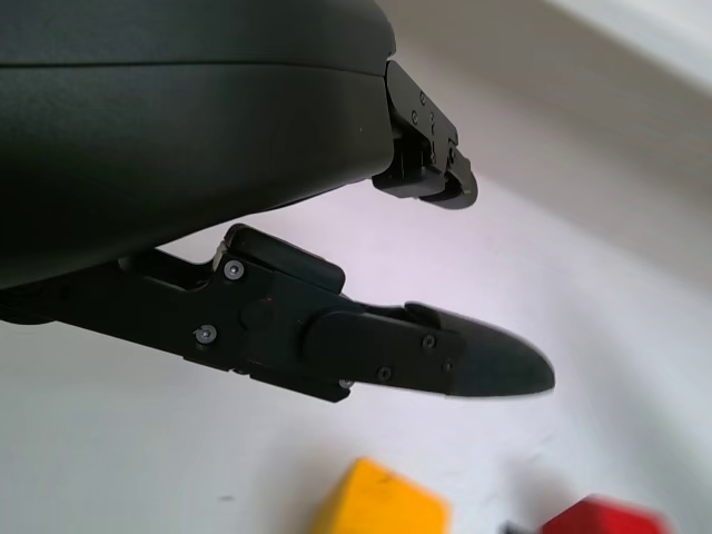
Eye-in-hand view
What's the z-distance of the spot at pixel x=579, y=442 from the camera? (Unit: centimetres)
30.9
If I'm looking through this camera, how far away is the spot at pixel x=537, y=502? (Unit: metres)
0.264
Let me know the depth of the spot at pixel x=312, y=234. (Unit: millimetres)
359
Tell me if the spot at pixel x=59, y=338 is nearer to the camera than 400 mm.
Yep.
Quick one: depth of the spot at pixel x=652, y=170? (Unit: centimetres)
47.8
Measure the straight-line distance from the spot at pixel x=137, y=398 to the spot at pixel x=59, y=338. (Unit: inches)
2.1
